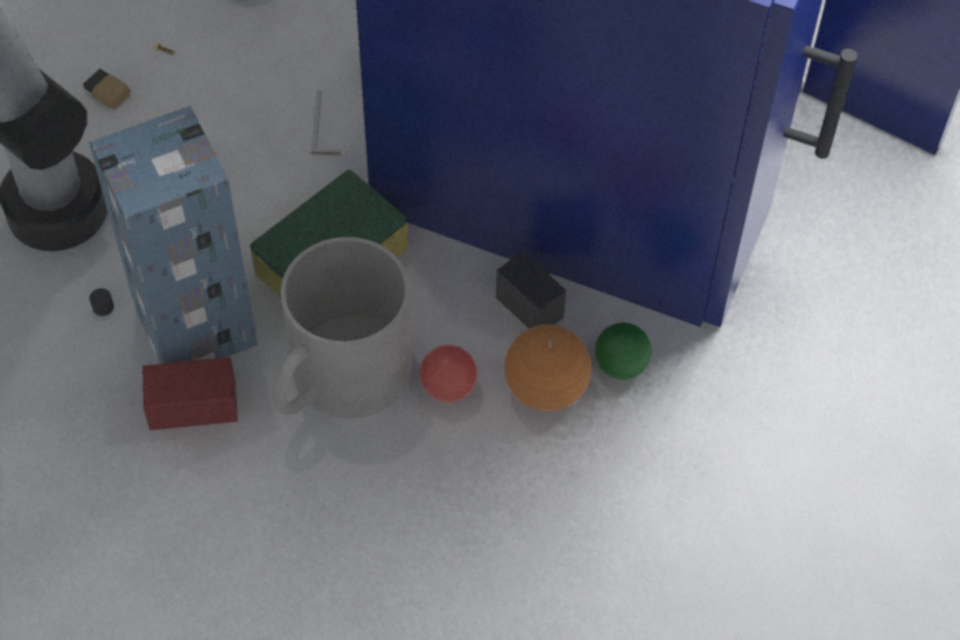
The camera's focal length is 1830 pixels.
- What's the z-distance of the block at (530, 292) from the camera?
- about 4.5 feet
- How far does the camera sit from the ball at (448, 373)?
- about 4.4 feet
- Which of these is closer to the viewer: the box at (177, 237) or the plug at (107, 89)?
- the box
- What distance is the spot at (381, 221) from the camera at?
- about 4.6 feet
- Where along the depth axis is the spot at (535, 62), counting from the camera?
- about 4.0 feet
